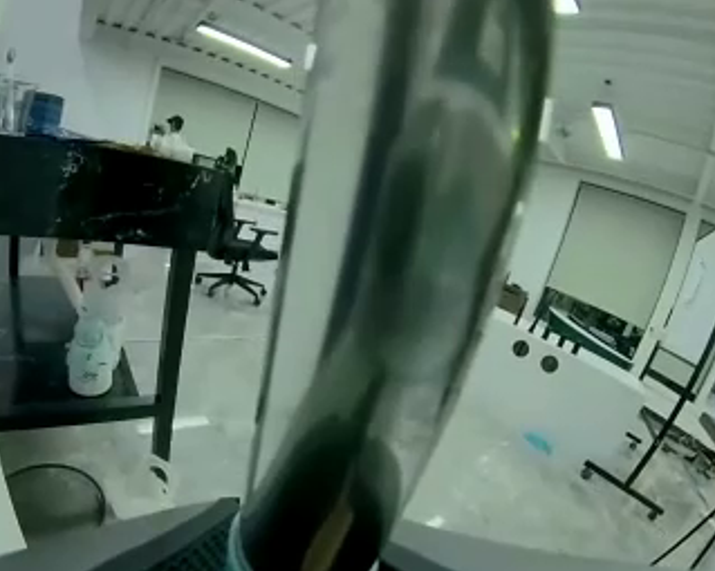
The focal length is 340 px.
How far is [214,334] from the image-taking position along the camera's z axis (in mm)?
1894

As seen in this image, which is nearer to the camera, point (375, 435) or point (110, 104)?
point (375, 435)

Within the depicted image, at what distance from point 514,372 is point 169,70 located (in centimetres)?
547.5

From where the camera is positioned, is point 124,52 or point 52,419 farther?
point 124,52

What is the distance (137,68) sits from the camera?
3.809 meters

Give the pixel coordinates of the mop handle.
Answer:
(409,182)

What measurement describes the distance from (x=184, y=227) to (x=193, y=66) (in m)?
5.360

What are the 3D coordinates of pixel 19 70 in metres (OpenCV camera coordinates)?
(-4.020, -3.096, 2.669)

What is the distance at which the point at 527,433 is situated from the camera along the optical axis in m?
2.041

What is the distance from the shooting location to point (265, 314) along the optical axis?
258.4 centimetres

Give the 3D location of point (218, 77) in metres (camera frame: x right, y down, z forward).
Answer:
(-1.915, -3.271, 4.554)

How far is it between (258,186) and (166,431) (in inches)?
206.53

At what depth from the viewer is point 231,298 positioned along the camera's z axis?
2.683 meters

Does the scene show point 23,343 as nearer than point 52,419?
No

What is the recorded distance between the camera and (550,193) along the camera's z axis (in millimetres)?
5116

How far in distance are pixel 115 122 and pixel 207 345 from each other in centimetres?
424.9

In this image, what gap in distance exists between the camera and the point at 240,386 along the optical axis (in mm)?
1454

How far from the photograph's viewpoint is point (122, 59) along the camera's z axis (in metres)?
3.615
